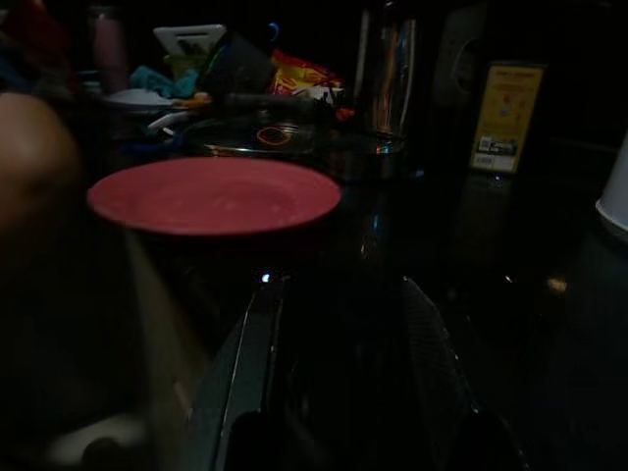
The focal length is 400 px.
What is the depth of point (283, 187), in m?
0.409
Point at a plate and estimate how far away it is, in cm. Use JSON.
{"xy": [197, 195], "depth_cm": 37.2}
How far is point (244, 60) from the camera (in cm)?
78.2
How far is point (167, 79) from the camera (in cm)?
96.0
